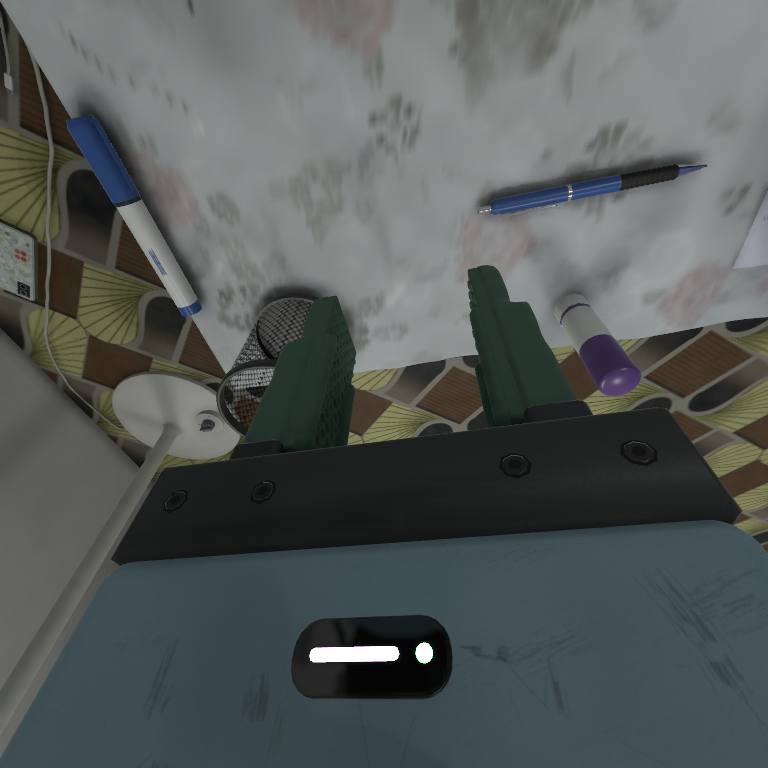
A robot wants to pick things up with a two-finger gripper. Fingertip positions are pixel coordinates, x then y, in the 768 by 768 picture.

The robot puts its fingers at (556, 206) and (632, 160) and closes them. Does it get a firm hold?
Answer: No

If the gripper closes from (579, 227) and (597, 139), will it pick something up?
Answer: Yes

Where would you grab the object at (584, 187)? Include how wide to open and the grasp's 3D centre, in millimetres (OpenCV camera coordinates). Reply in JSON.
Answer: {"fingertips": [[582, 211], [588, 159]], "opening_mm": 32, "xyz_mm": [134, -131, 254]}

